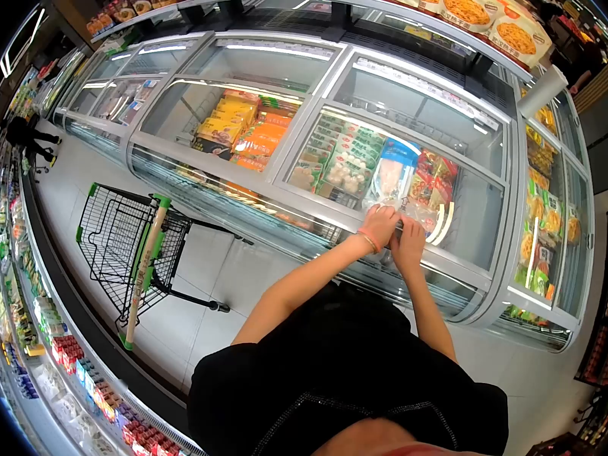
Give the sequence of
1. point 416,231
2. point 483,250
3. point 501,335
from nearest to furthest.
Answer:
point 416,231 → point 483,250 → point 501,335

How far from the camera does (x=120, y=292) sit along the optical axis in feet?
2.562

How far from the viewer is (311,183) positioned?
997 millimetres

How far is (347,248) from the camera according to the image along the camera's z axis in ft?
1.492

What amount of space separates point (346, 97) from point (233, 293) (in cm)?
134.7

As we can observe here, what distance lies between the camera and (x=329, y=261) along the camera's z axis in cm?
43.9

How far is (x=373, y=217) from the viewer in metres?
0.500

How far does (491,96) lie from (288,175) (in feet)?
2.911

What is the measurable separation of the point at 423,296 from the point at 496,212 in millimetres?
444

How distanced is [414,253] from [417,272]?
4.5 centimetres

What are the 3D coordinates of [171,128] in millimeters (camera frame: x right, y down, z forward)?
(-640, -470, 914)

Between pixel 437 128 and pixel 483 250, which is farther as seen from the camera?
pixel 437 128

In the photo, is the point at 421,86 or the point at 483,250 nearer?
the point at 483,250

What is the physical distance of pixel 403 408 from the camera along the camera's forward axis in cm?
16.0

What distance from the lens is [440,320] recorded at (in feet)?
1.311

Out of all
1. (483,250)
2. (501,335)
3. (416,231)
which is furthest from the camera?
(501,335)

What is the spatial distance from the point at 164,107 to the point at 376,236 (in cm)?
101.2

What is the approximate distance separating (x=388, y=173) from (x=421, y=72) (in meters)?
0.451

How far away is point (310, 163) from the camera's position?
3.363 feet

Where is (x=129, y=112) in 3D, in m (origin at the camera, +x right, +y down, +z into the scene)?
(-1.184, -0.763, 1.090)

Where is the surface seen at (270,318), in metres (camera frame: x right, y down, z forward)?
(-0.049, 0.130, 0.319)

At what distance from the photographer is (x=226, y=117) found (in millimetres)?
1082
